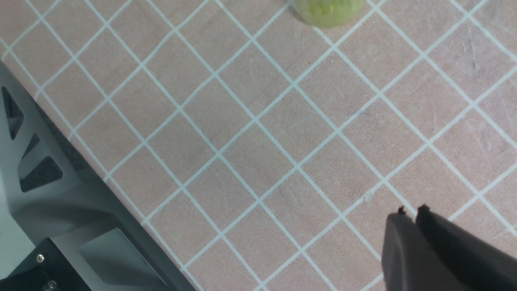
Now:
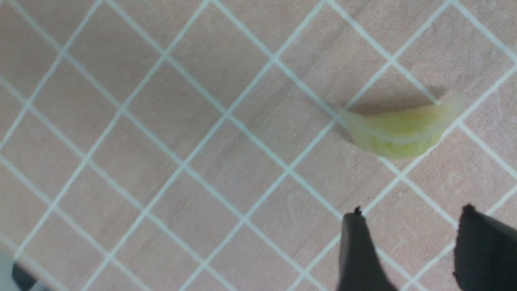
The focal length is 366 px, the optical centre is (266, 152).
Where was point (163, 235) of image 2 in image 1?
[151, 84]
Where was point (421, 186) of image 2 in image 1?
[347, 55]
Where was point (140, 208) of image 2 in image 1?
[139, 62]
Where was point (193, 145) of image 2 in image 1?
[186, 16]
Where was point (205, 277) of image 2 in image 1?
[177, 121]
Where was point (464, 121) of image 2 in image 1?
[380, 8]
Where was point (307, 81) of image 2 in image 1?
out of view
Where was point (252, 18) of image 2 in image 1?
out of view
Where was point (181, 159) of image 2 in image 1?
[174, 25]
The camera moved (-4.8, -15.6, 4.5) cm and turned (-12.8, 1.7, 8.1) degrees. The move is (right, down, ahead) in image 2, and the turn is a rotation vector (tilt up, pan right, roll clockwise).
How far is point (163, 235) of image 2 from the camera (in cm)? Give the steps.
In image 1: (151, 84)
Lens distortion: small
Corrected for the turn = (151, 84) rotated by (12.8, -1.7, -8.1) degrees = (116, 13)
Shift in y = 13 - 235 = -222 px
Pixels from centre = 13 - 152 = -139 px
Depth = (focal length * move down - pixels from centre * move ahead) / shift = (366 * (-15.6) - (-139) * 4.5) / (-222) = (-5709.6 - (-625.5)) / (-222) = -5084.1 / (-222) = 22.9 cm
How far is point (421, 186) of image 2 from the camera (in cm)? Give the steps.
In image 1: (347, 55)
Lens distortion: small
Corrected for the turn = (347, 55) rotated by (12.8, -1.7, -8.1) degrees = (321, -50)
Shift in y = -50 - 186 = -236 px
Pixels from centre = -50 - 152 = -202 px
Depth = (focal length * move down - pixels from centre * move ahead) / shift = (366 * (-15.6) - (-202) * 4.5) / (-236) = (-5709.6 - (-909)) / (-236) = -4800.6 / (-236) = 20.3 cm
